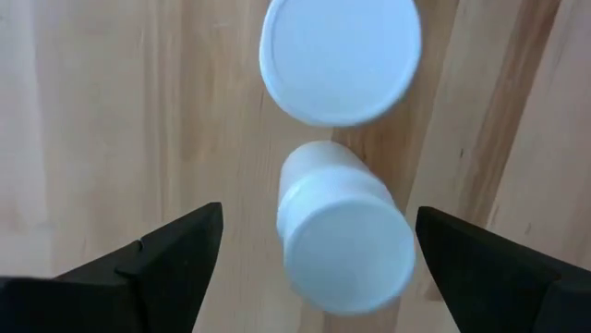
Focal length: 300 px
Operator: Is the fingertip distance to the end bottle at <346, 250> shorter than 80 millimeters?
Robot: Yes.
